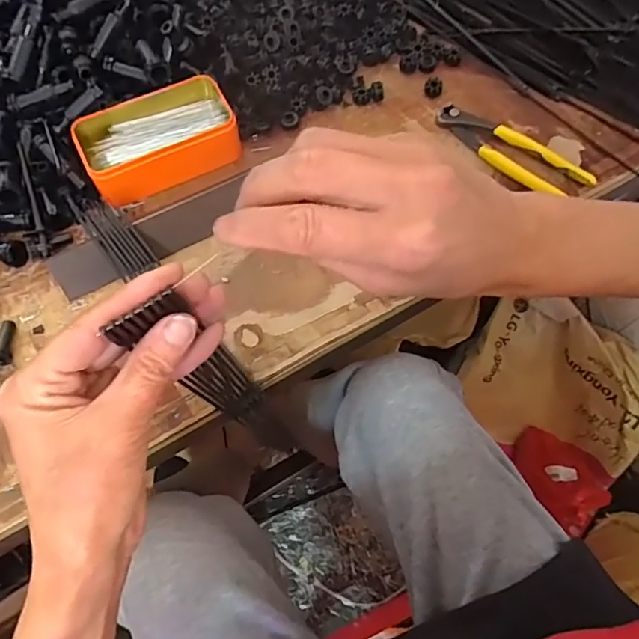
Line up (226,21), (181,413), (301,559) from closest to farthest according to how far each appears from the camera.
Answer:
(181,413), (226,21), (301,559)

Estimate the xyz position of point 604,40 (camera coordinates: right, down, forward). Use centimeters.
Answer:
(29.0, -28.3, 53.9)

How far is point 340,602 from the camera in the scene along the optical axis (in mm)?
1020

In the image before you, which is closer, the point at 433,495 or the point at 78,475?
the point at 78,475

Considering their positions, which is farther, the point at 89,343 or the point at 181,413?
the point at 181,413

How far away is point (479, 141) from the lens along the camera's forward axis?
20.85 inches

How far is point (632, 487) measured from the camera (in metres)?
1.091

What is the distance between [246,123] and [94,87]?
141 millimetres

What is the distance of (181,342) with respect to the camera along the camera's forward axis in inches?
9.64

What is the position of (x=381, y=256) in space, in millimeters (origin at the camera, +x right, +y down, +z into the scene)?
(24, -25, 207)

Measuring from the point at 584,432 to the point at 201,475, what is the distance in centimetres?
71.7

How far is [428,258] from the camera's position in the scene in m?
0.209

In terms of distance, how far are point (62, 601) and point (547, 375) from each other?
0.978 m

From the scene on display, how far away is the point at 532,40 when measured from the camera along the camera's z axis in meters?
0.562

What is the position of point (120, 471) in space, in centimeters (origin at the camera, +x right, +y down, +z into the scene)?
(-8.7, 6.6, 23.2)

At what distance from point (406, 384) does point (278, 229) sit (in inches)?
12.32

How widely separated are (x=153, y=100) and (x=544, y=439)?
916mm

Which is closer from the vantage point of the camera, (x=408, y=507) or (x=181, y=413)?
(x=181, y=413)

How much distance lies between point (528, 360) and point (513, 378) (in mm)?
53

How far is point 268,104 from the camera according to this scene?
1.777ft

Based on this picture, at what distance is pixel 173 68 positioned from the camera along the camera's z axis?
0.522 metres

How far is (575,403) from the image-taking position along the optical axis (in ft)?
3.304

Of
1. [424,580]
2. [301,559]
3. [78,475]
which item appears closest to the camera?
[78,475]
